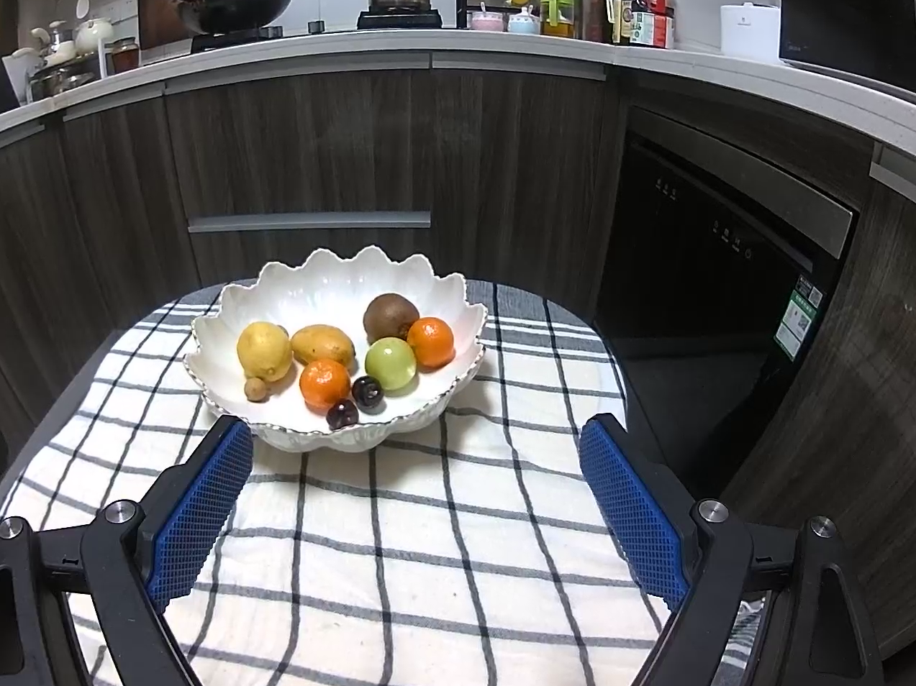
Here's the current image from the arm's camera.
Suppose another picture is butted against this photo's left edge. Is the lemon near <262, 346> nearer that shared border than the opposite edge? yes
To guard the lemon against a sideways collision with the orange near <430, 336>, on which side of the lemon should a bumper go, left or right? right
